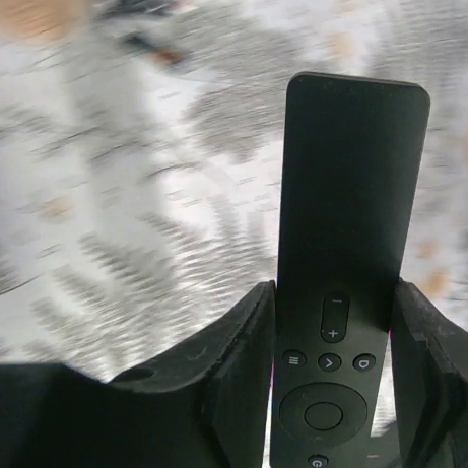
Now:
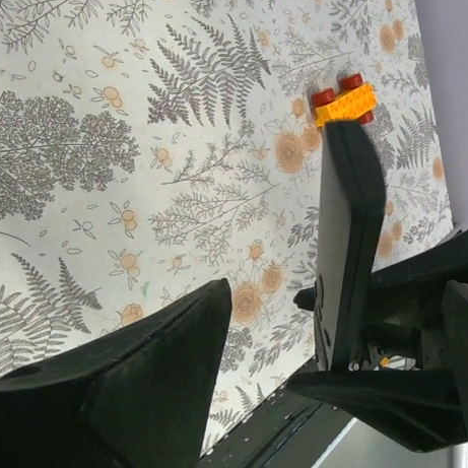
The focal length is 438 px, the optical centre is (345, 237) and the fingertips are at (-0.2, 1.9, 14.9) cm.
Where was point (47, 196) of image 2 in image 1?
[256, 141]
